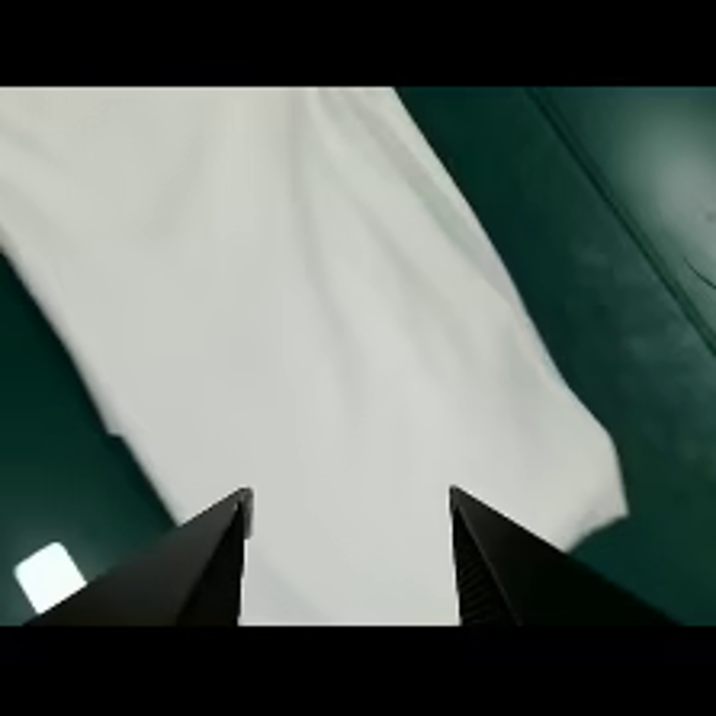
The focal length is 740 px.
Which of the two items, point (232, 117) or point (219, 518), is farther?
point (232, 117)

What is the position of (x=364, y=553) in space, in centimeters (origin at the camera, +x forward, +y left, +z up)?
(35.1, -0.3, -9.4)

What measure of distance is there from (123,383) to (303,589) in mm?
132

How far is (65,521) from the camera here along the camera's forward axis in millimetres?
347

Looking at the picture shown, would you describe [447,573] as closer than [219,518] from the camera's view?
No

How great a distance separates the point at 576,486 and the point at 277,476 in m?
0.15

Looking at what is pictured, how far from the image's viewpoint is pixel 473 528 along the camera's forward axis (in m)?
0.14

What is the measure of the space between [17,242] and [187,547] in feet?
0.87

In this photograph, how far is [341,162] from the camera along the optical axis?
37.8cm

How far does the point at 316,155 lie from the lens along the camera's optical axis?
376 mm

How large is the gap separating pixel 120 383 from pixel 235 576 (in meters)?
0.22

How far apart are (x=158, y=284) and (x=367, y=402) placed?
0.387ft

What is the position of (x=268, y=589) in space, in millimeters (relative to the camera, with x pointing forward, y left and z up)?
(344, 43, -111)

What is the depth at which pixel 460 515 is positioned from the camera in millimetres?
150

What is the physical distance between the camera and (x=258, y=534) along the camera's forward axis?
346 millimetres

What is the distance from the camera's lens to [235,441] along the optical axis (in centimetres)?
35.2

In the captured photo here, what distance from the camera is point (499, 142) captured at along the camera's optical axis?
0.41 metres

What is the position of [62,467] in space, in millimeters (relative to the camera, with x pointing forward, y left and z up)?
(349, 144, -53)

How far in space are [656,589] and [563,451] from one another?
84 mm

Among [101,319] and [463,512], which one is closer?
[463,512]

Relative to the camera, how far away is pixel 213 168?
1.207 feet
